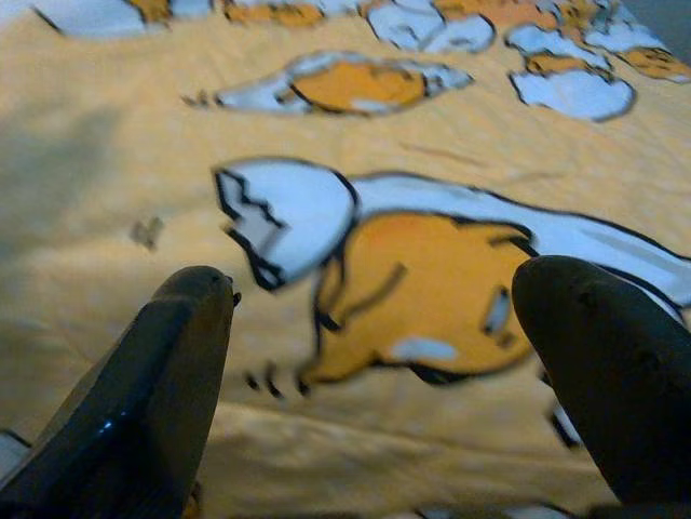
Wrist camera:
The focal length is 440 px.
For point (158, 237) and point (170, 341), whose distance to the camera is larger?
point (158, 237)

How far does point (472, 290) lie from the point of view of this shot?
27.4 cm

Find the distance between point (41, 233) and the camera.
29.0 cm

